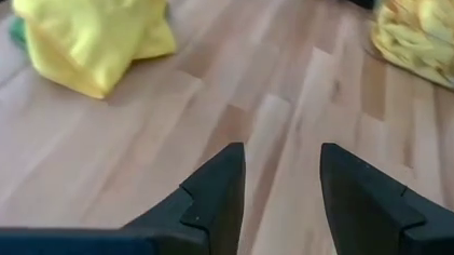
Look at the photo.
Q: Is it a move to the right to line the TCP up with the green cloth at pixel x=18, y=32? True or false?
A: False.
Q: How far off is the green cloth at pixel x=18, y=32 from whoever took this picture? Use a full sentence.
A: The estimated depth of the green cloth at pixel x=18, y=32 from the camera is 39.4 centimetres.
